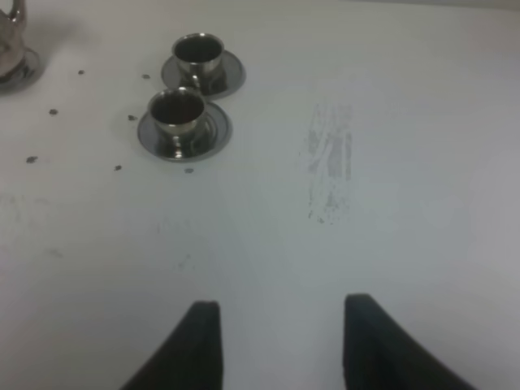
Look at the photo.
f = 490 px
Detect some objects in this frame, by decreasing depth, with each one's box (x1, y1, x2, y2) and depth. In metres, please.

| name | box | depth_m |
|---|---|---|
| metal saucer | [0, 49, 41, 92] | 0.588 |
| metal saucer | [161, 50, 245, 99] | 0.581 |
| metal cup | [172, 33, 224, 89] | 0.573 |
| metal teapot | [0, 0, 27, 78] | 0.550 |
| metal saucer | [137, 102, 232, 162] | 0.521 |
| metal cup | [148, 87, 206, 147] | 0.506 |

